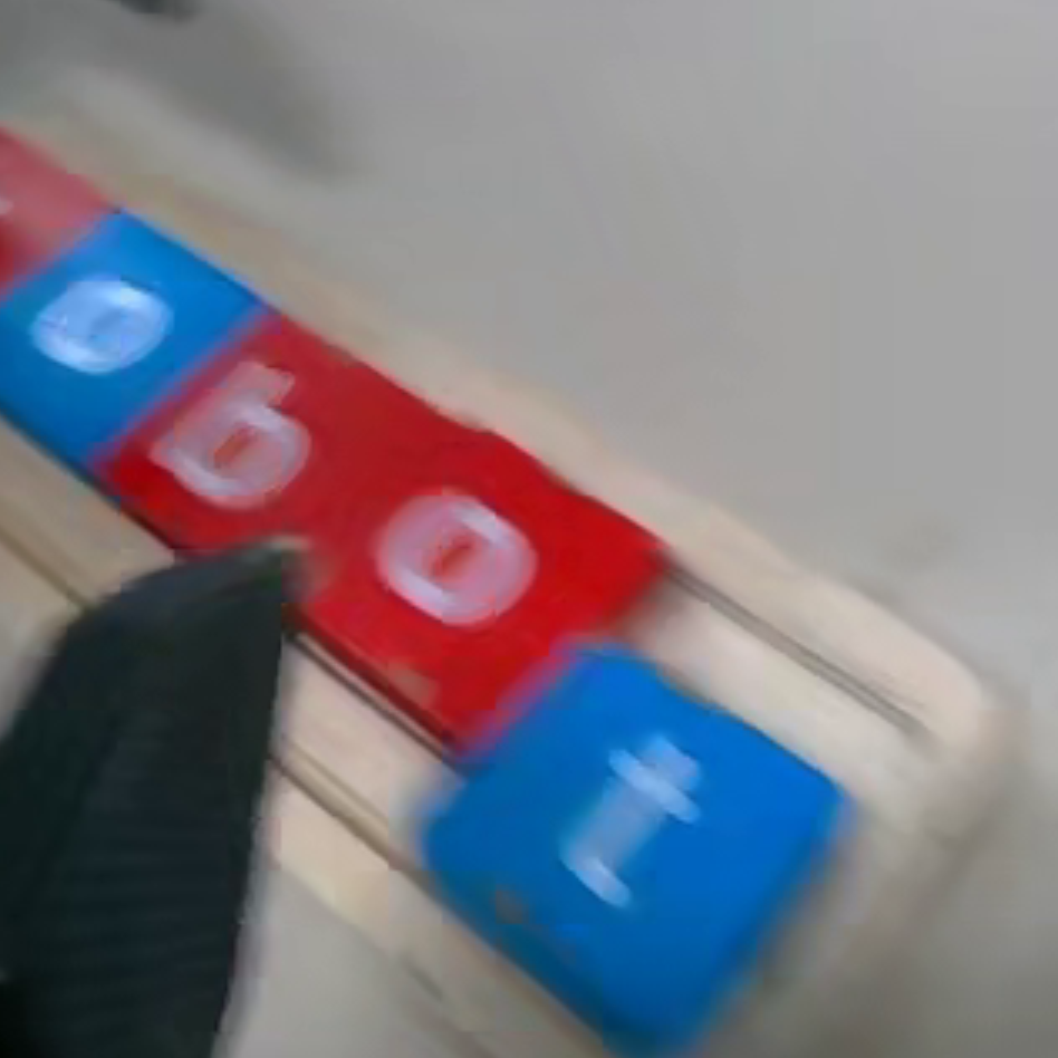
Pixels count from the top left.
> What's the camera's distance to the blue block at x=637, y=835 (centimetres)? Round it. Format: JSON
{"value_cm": 12}
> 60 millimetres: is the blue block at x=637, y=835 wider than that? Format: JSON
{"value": false}
